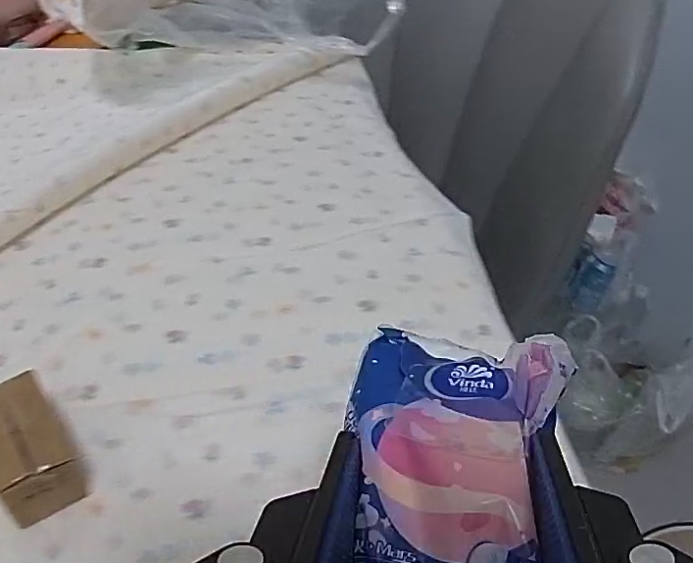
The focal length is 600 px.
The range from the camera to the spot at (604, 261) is 1011 millimetres.
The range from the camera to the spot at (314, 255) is 312 millimetres.
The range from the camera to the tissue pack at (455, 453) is 108 millimetres.
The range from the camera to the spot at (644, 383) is 975 millimetres.
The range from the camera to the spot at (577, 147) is 571 millimetres.
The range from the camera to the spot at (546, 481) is 95 millimetres.
